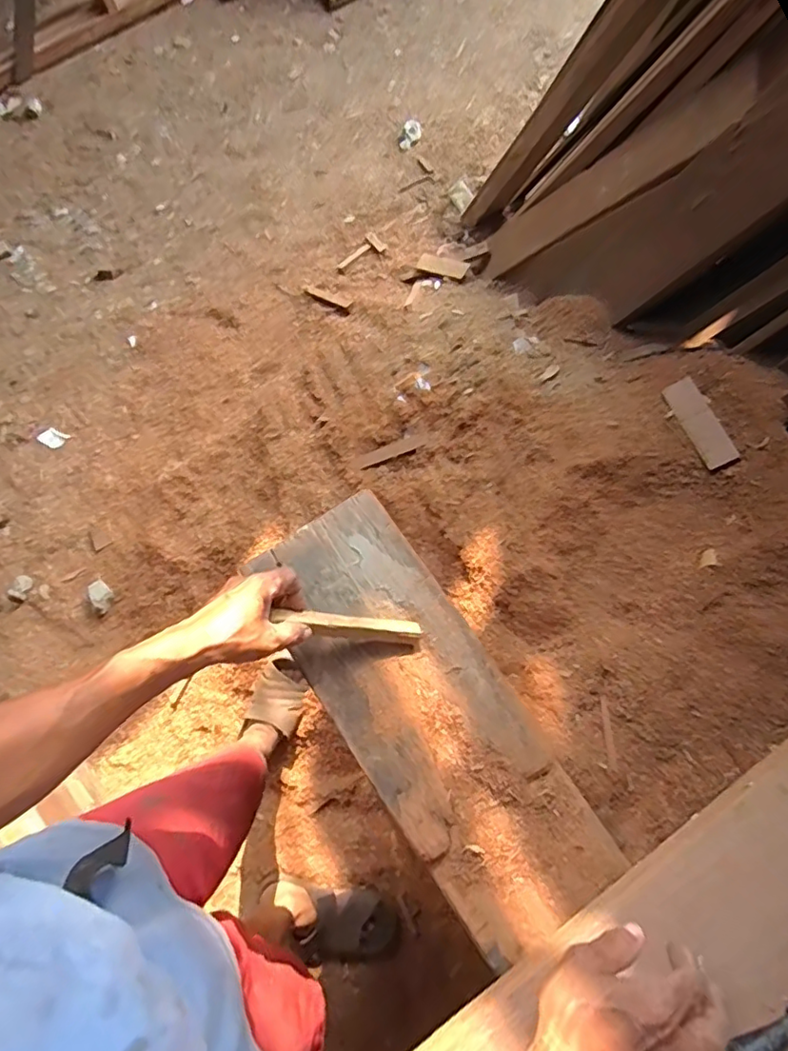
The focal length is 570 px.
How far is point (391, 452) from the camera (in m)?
1.183
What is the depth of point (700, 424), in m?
0.899
